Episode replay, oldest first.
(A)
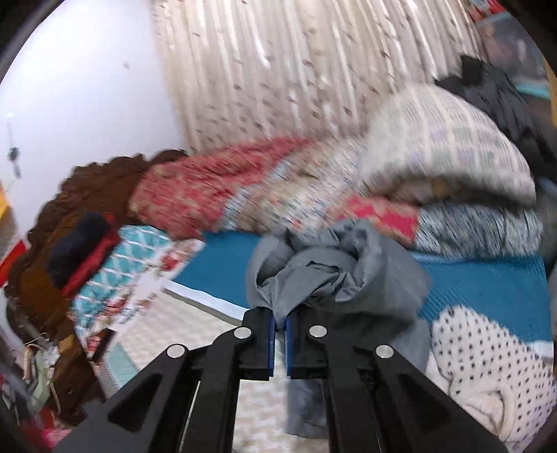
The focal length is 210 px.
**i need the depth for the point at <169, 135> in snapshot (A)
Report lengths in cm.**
Approx. 133.1 cm

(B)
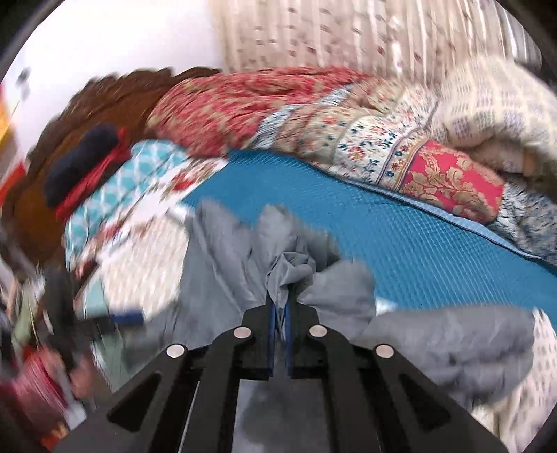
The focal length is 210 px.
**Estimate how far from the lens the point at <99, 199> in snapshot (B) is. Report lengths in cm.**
Approx. 63.2 cm

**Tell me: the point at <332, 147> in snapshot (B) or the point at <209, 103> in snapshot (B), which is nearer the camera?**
The point at <332, 147> in snapshot (B)

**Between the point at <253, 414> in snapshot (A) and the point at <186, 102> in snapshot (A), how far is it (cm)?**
Approx. 176.1 cm

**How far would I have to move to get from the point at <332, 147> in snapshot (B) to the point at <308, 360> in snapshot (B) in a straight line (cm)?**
Approx. 52.3 cm

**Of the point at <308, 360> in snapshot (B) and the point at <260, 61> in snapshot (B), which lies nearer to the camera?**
The point at <308, 360> in snapshot (B)

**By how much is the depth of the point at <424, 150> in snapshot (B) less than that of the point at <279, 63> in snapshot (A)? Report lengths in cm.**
51.8 cm

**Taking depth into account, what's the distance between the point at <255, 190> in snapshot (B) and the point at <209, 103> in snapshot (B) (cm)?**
Approx. 56.8 cm

